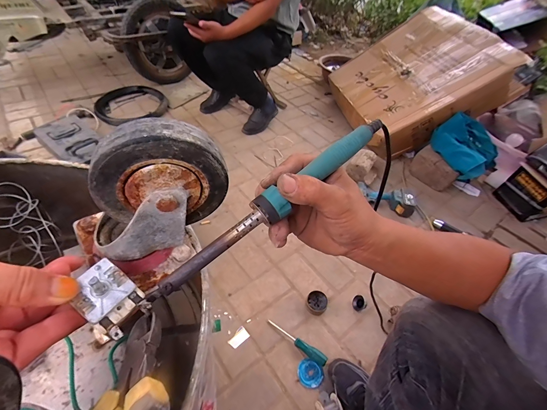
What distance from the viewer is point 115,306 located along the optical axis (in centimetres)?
19.3

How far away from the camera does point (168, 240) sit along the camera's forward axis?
237 millimetres

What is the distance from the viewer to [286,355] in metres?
0.741

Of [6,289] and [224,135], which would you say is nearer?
[6,289]

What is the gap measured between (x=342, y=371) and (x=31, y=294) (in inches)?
28.11

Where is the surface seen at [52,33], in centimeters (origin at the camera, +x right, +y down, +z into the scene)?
(-119.9, -93.4, 147.0)

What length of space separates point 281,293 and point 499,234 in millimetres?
928

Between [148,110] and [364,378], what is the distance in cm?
155.6

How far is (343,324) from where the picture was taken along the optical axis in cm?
81.7

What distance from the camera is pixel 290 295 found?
85.7 cm

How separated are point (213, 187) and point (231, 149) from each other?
1130 mm

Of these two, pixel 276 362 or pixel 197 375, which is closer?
pixel 197 375

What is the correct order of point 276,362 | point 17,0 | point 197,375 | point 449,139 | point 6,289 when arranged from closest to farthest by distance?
point 6,289, point 197,375, point 276,362, point 449,139, point 17,0

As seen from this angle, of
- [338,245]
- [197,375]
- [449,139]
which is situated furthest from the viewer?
[449,139]

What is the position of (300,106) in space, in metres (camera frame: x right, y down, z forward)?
(0.163, -0.598, 1.647)

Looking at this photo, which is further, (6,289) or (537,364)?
(537,364)

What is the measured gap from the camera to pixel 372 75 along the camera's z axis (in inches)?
56.37

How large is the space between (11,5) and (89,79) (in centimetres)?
42.0

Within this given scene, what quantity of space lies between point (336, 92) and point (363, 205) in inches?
58.51

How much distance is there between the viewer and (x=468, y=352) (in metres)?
0.324

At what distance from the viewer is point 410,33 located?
4.491 ft

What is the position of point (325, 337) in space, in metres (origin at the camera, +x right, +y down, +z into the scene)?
(0.149, 0.381, 0.778)

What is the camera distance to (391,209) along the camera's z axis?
1120 millimetres
